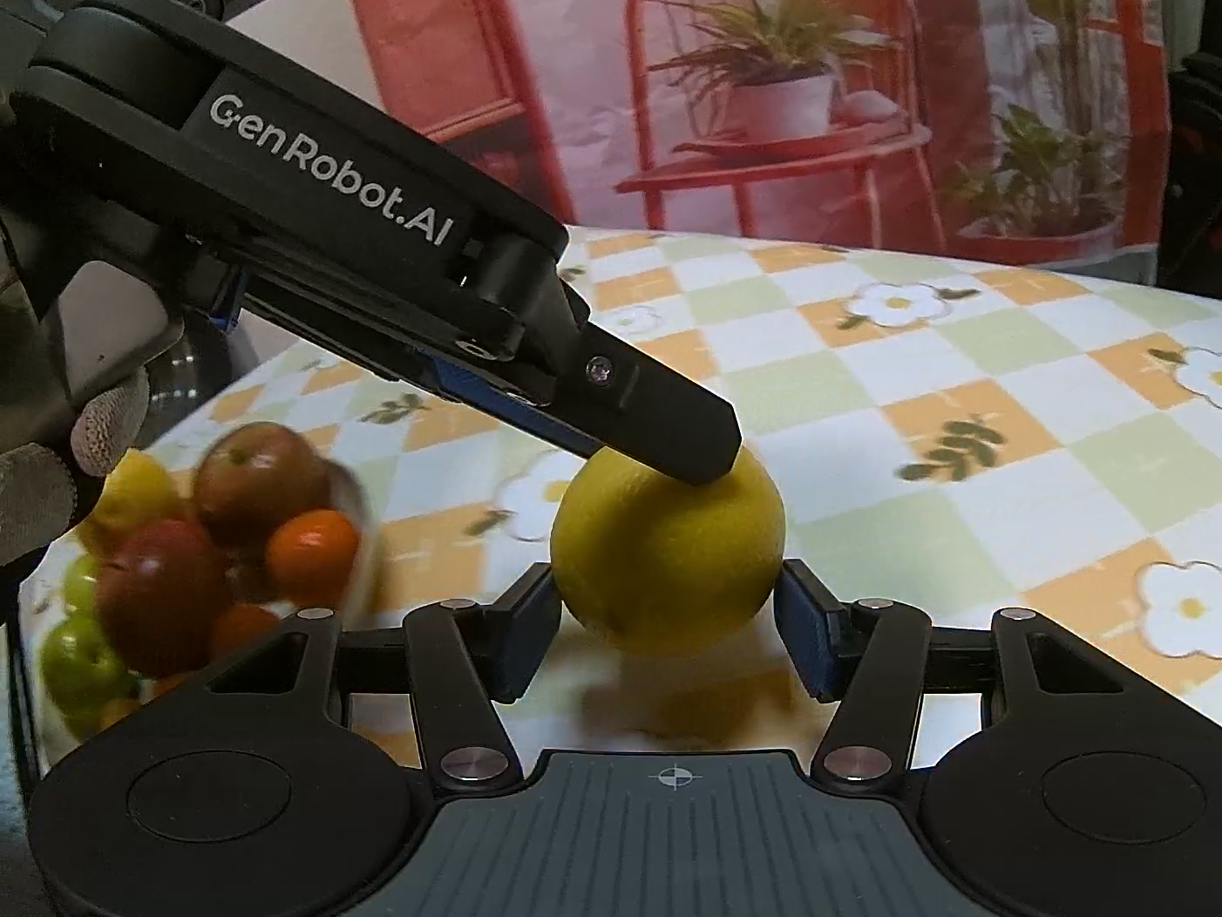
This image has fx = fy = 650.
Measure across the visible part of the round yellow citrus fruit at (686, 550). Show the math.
True span ~ 4.8 cm
Edges: (550, 554), (783, 548)
Apparent span = sqrt((783 - 550)**2 + (554 - 548)**2) = 233 px
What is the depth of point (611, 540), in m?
0.12
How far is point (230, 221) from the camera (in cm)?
6.1
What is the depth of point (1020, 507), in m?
0.20
